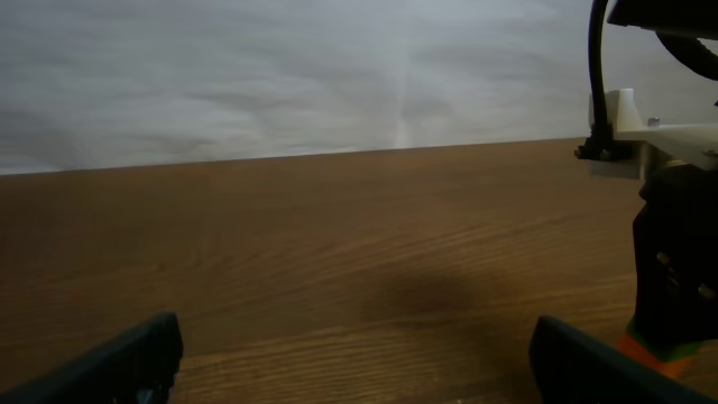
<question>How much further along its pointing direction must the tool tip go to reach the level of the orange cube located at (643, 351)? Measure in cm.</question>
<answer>10.1 cm</answer>
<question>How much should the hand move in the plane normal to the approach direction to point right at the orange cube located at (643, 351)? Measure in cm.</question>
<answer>17.7 cm to the right and 10.9 cm down</answer>
